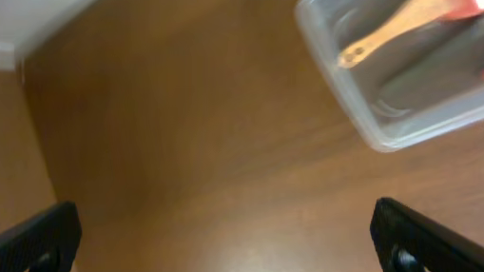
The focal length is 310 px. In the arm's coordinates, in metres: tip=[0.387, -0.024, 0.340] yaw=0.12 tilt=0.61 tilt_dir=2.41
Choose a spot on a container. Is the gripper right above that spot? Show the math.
Container: at (401, 115)
Where the gripper would land: (338, 131)
Offset right in the image ~ 0.075 m
Offset up in the image ~ 0.022 m
Image right, in the arm's axes = (cos(yaw), sin(yaw)) = (cos(0.12), sin(0.12)) = (0.993, 0.120)
Image up, in the arm's axes = (-sin(yaw), cos(yaw)) = (-0.120, 0.993)
Move = offset right * image right + offset up * image up = 0.075 * (0.993, 0.120) + 0.022 * (-0.120, 0.993) = (0.072, 0.031) m
Goal = tip + move = (0.387, -0.024) + (0.072, 0.031) = (0.459, 0.007) m
Distance to move = sqrt(0.072**2 + 0.031**2) = 0.078 m
Lined up (within 0.02 m)? 0.078 >= 0.02, so no
